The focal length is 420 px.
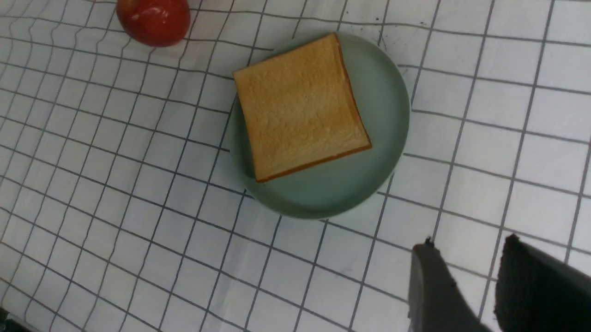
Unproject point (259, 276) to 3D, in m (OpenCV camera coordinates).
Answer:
(-0.044, 0.100, 0.407)

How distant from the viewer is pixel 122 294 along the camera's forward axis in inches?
18.46

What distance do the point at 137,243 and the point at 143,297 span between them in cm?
6.1

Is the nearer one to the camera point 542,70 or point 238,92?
point 542,70

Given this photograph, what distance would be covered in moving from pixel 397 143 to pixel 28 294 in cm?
49.3

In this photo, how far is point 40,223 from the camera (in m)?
0.550

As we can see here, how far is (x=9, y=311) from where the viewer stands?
53.7 cm

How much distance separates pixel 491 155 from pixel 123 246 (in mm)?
401

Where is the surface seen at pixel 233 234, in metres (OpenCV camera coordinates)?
(-0.073, 0.062, 0.429)

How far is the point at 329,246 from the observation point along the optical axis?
0.387 m

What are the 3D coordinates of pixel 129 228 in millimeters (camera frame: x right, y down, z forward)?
(-201, 64, 486)

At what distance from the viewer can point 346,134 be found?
0.373 meters

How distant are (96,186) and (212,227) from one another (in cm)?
18.5

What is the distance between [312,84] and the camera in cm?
38.8

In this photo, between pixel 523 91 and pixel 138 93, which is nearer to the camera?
pixel 523 91

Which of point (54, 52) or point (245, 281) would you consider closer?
point (245, 281)

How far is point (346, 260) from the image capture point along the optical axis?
0.377 meters

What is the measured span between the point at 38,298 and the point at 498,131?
21.82 inches

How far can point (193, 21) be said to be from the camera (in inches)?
20.49

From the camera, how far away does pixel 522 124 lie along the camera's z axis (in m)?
0.347

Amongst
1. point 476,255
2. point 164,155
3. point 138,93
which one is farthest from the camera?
point 138,93

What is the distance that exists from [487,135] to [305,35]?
201 millimetres

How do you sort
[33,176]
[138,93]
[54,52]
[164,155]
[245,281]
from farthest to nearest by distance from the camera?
[54,52], [33,176], [138,93], [164,155], [245,281]
